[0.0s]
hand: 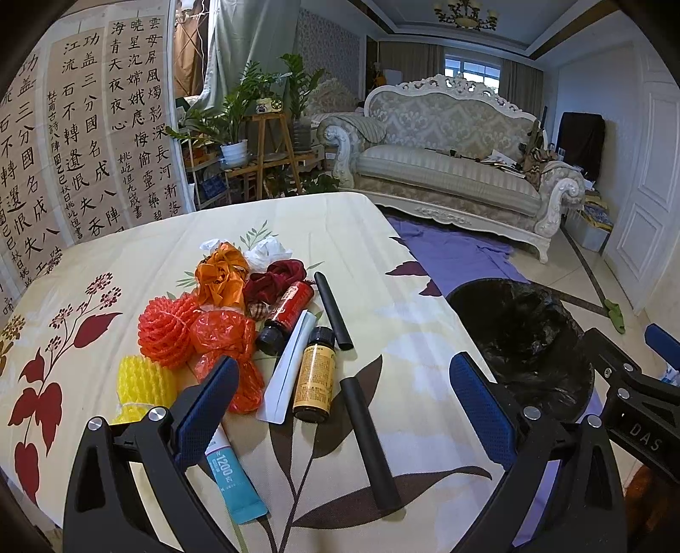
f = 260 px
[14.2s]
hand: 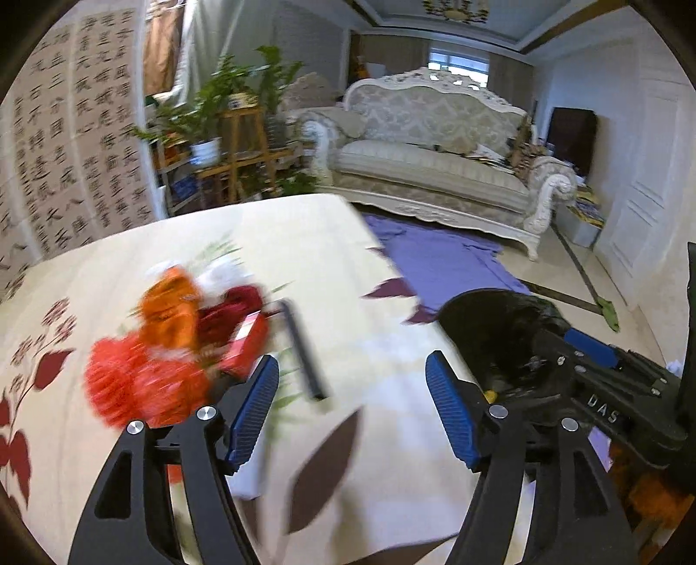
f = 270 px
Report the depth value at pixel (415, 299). 9.3 inches
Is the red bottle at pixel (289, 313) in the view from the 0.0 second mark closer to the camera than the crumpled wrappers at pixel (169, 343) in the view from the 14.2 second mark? no
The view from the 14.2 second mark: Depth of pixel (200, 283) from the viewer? 7.9 inches
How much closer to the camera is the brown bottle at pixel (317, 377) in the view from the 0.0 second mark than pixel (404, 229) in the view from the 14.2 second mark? 57.2 inches
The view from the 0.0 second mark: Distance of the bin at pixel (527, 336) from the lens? 14.7 inches
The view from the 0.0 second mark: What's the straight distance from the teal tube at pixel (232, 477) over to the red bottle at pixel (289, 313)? 5.2 inches
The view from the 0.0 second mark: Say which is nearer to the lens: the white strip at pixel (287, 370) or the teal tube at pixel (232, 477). the teal tube
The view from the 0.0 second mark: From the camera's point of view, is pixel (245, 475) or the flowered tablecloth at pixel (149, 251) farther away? the flowered tablecloth at pixel (149, 251)
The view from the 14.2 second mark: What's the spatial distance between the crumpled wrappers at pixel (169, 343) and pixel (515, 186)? 67.9 inches
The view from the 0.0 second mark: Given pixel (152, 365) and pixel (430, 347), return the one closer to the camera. pixel (152, 365)
